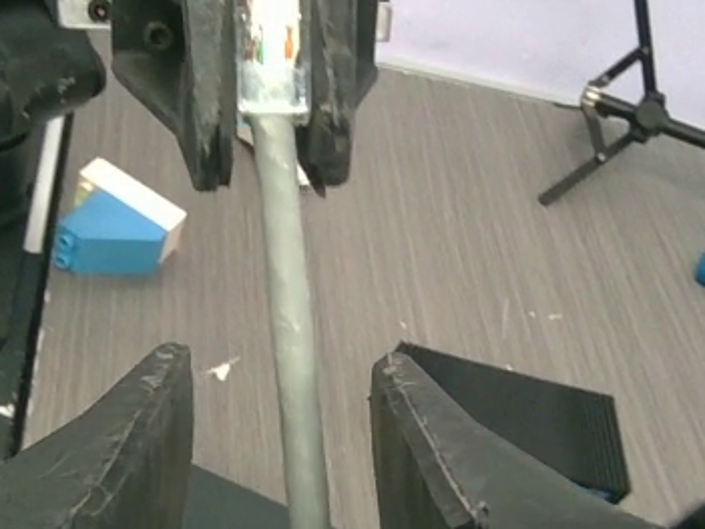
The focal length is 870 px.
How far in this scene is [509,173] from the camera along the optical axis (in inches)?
27.23

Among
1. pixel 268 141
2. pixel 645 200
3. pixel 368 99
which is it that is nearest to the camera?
pixel 268 141

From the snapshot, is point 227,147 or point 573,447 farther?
point 573,447

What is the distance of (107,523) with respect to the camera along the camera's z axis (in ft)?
0.267

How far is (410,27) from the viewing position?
0.786 m

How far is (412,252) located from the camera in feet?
1.949

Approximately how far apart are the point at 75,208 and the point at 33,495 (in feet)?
1.353

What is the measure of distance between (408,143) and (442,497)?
0.600 metres

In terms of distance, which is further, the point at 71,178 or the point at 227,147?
the point at 71,178

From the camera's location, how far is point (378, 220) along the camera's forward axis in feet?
1.977

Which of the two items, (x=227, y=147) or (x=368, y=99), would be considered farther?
(x=368, y=99)

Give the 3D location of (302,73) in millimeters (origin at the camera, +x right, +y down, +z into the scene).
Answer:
(-8, -29, 133)

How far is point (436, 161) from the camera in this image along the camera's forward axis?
670 mm

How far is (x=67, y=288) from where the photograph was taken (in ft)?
1.558

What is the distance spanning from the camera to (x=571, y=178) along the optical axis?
0.689m

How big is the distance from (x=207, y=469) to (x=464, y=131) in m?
0.397

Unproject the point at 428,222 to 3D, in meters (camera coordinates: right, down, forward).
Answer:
(0.053, -0.030, 0.621)

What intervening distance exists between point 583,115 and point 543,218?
163mm

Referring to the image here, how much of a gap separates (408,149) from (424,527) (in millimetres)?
590

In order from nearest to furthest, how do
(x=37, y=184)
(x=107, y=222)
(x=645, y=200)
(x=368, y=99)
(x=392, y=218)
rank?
(x=107, y=222) < (x=37, y=184) < (x=392, y=218) < (x=368, y=99) < (x=645, y=200)

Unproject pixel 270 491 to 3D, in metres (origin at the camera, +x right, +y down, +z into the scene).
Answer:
(-0.042, 0.115, 0.440)

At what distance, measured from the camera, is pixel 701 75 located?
0.870 m

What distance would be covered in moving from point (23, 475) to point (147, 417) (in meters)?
0.021
